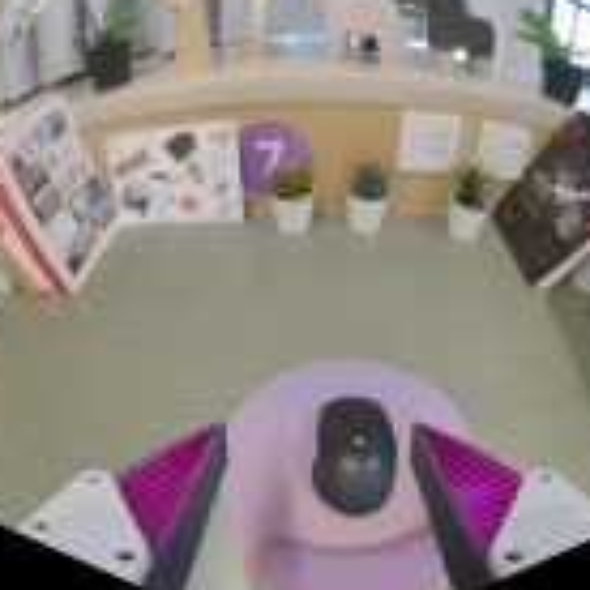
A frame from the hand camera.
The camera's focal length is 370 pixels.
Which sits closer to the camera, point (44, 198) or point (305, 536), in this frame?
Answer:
point (305, 536)
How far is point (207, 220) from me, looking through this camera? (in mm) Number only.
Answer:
557
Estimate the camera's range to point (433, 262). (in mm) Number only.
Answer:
479
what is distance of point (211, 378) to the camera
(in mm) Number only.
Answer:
369
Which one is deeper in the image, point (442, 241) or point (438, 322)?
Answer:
point (442, 241)
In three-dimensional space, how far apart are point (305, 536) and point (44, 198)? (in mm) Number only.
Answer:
484
